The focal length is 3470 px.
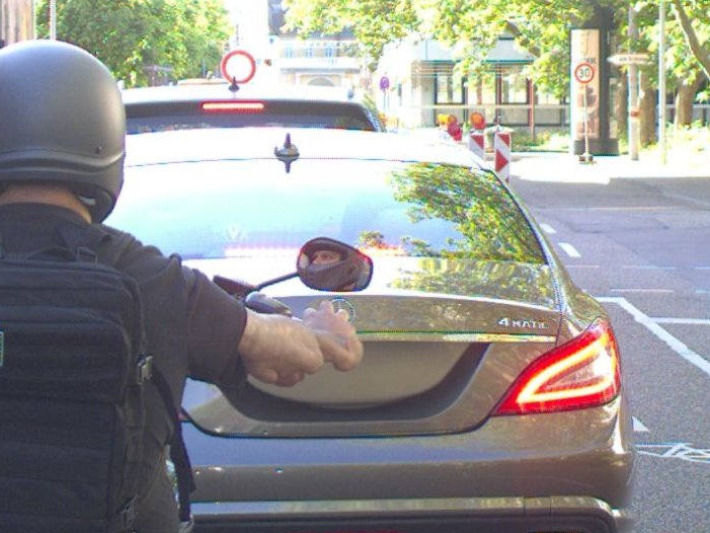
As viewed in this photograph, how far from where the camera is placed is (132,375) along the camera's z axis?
486 centimetres

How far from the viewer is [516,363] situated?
9.09m

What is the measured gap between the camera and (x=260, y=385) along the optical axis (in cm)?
522

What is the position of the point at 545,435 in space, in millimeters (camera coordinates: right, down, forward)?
(500, 439, 9137)

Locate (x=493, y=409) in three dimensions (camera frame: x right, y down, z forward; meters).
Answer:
(0.37, 0.38, 9.16)

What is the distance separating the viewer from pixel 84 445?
16.0 ft

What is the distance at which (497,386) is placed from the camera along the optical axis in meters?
9.24

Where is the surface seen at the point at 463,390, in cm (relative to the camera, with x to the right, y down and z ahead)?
(29, 33, 920)

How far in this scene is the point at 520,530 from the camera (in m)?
9.11

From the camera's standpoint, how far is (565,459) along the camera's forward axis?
362 inches

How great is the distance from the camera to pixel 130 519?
4.92 metres

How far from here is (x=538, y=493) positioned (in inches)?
357
